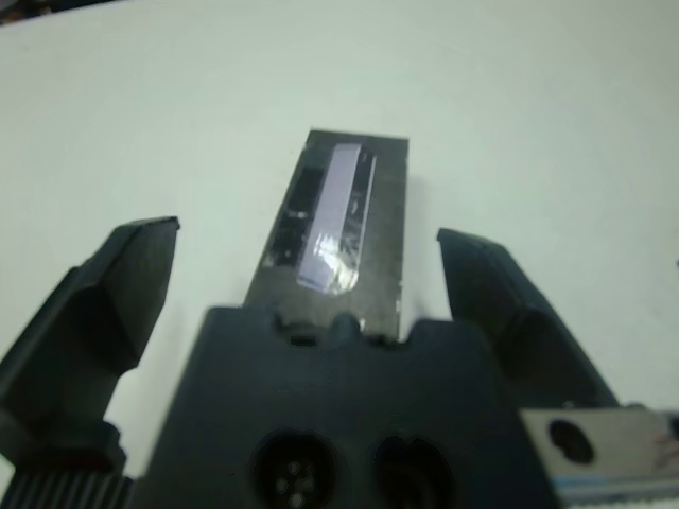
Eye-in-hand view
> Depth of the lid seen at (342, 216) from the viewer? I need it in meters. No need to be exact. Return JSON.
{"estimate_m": 0.14}
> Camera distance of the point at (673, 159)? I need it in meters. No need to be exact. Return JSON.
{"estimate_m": 0.21}
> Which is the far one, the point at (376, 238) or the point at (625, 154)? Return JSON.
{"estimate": "point at (625, 154)"}
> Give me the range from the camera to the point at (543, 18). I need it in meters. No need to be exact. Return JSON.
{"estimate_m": 0.35}
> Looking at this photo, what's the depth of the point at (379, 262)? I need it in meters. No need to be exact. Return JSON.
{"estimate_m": 0.12}
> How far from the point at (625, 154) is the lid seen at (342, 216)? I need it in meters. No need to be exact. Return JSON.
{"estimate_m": 0.22}
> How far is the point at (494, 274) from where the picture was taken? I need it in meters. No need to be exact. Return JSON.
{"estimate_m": 0.08}
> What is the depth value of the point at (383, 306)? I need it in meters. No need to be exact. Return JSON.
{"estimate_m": 0.11}
